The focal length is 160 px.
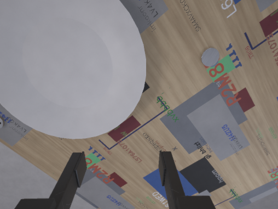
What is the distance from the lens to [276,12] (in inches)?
8.23

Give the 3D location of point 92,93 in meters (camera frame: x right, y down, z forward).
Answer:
(-0.069, -0.015, 0.236)

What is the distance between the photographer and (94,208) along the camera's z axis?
1.624 m

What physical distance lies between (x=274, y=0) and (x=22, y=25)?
0.314m

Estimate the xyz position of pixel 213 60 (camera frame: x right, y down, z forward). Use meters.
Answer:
(0.105, -0.062, 0.227)

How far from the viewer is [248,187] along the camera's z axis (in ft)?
1.098

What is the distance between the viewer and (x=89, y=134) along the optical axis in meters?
0.244

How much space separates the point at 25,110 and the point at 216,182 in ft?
1.223

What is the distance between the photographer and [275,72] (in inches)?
9.44

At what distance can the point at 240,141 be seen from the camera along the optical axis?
287mm

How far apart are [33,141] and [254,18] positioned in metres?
0.377

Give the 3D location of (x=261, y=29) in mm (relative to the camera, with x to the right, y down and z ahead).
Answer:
(162, -99, 216)

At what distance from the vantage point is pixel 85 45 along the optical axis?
0.210 m

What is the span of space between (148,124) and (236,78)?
150 mm

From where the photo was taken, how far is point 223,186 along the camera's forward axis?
331 millimetres

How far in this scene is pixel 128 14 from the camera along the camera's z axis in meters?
0.184
